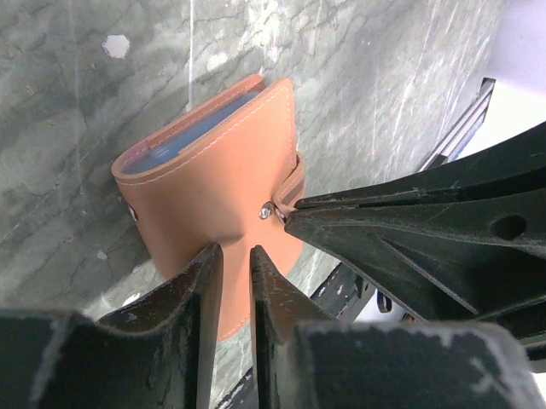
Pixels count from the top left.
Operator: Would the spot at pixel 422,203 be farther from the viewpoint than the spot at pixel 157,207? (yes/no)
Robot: Yes
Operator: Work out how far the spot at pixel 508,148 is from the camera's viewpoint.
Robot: 0.127 metres
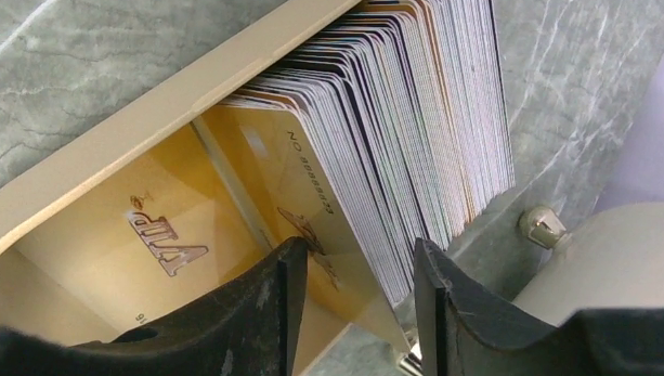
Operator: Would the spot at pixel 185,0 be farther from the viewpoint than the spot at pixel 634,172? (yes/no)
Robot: No
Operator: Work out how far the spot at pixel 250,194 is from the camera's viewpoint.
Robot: 0.170 metres
